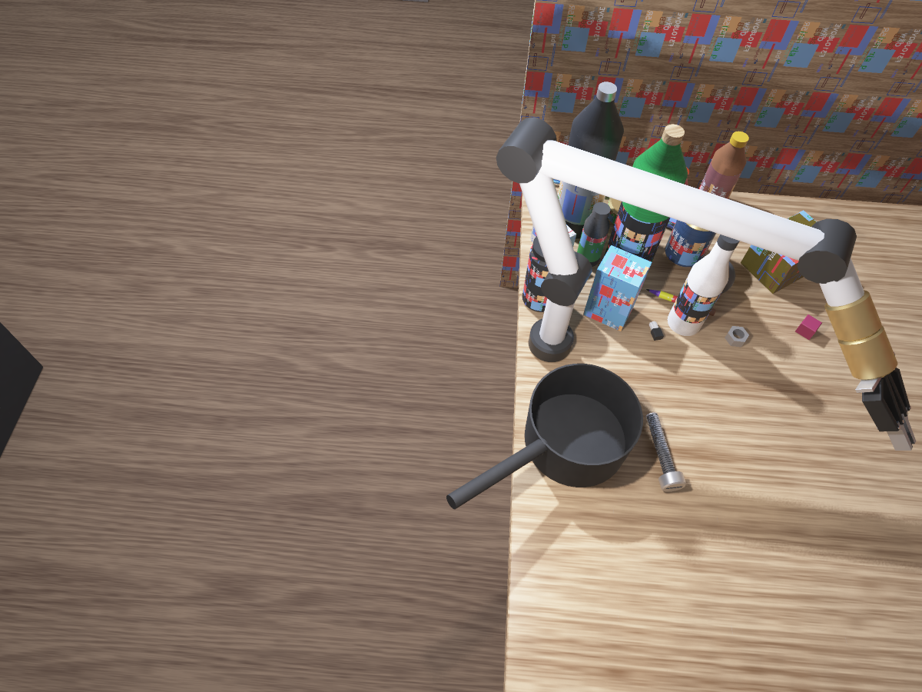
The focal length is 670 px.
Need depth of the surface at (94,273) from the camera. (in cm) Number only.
205.1
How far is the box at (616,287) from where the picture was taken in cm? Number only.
112.3
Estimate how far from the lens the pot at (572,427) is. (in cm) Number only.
109.6
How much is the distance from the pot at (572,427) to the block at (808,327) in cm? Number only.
47.0
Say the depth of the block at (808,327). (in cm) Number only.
118.8
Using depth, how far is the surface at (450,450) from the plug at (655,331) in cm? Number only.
75.1
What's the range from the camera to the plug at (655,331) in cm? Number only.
119.2
